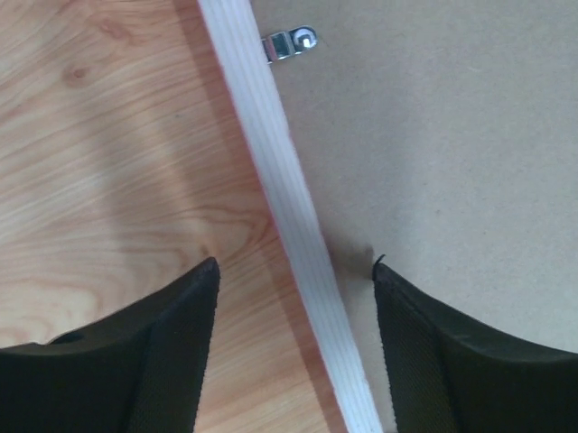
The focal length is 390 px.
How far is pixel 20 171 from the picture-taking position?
0.13 meters

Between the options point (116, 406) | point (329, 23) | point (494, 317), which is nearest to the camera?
point (116, 406)

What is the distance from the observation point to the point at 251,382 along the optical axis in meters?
0.17

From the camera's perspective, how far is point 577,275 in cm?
17.0

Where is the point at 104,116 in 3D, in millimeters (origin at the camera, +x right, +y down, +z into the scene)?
(-62, -34, 132)

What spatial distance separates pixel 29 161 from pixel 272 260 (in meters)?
0.09

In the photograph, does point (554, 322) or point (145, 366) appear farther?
point (554, 322)

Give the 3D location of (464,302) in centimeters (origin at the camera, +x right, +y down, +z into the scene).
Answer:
(7.5, 3.7, 16.4)

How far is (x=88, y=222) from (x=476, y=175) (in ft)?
0.48

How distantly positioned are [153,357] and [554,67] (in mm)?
166

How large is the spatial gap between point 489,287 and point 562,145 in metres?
0.06

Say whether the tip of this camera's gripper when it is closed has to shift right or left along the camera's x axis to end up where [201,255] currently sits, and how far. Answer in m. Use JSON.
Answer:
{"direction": "left", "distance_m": 0.036}

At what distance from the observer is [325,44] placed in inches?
5.06

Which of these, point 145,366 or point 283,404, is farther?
point 283,404

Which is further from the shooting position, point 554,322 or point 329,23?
point 554,322

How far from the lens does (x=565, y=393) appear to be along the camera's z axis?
0.140 ft

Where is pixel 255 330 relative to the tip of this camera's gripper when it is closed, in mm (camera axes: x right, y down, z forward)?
(-16, 27, 13)

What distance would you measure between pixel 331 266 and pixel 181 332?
2.49 inches

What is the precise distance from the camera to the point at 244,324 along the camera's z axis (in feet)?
0.53

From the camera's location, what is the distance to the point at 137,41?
0.13 metres

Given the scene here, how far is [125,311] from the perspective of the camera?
0.311 feet

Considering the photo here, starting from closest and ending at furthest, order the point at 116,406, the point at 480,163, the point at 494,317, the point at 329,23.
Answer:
the point at 116,406 → the point at 329,23 → the point at 480,163 → the point at 494,317

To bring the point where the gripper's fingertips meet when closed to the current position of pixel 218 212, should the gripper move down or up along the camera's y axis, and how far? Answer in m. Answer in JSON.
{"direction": "up", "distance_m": 0.022}

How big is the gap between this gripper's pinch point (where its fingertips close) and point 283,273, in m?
0.01

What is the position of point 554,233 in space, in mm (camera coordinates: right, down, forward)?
(113, 7, 162)

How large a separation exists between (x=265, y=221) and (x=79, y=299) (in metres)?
0.08

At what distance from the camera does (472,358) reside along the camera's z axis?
2.42 inches
